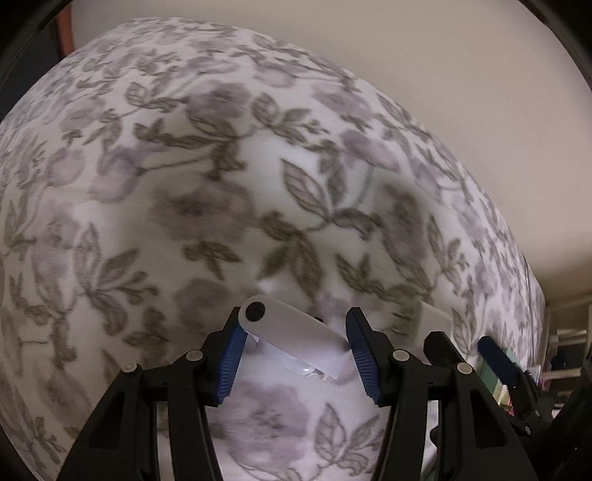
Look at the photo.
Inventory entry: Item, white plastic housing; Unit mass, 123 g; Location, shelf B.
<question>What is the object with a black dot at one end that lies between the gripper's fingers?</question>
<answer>It is a small, white, elongated item with rounded ends, although its exact purpose is not clear from the photo.</answer>
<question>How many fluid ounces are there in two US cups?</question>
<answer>There are 16 US fluid ounces in two US cups.</answer>
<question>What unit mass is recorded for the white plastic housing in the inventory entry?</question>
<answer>The recorded unit mass is 123 g.</answer>
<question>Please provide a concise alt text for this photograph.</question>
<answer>A black robotic gripper with blue finger pads reaches toward a small white object.</answer>
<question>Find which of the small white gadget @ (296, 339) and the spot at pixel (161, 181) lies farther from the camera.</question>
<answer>The spot at pixel (161, 181).</answer>
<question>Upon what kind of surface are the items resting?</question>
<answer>The items are resting on a pale surface decorated with a floral and leaf pattern in muted grey and mauve tones.</answer>
